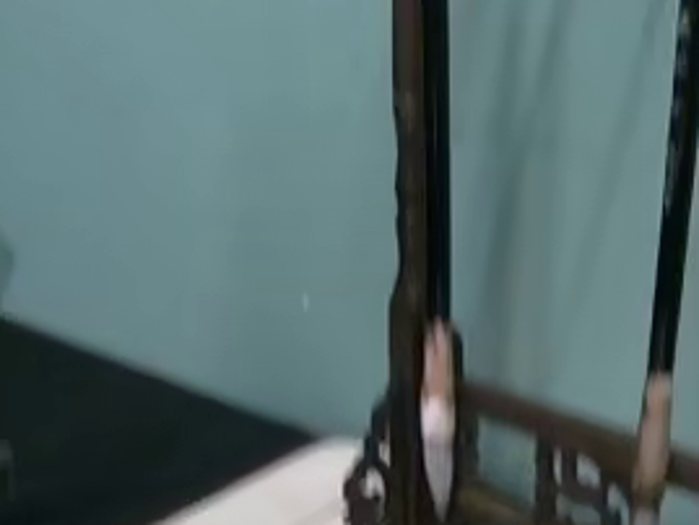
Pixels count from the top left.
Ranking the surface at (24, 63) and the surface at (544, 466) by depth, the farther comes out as the surface at (24, 63).
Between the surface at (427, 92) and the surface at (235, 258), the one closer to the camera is the surface at (427, 92).
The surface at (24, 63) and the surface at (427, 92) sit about 433 mm from each other.
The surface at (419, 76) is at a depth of 335 mm.
